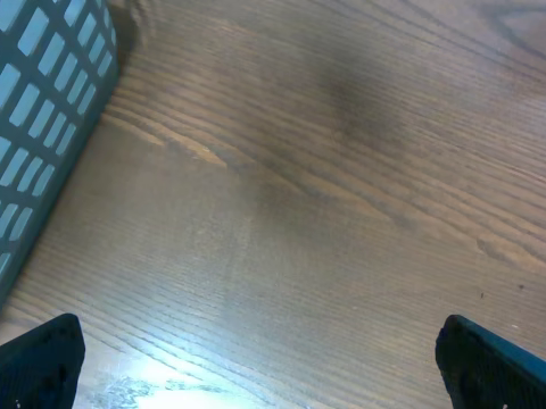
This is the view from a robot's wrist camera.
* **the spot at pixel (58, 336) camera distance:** 83 millimeters
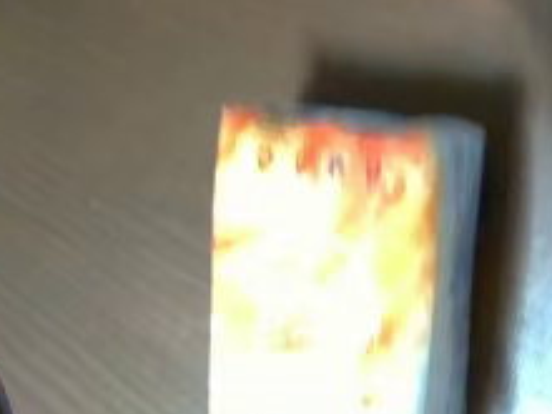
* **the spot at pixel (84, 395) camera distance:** 250 millimeters
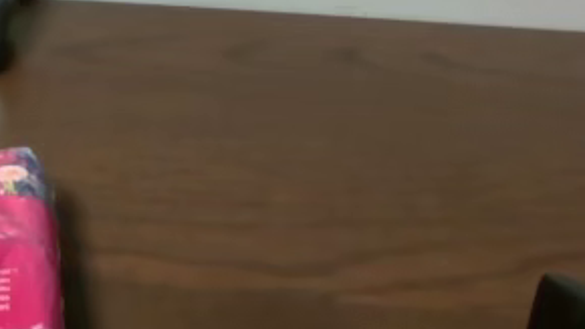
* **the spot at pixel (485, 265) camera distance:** 365 millimeters
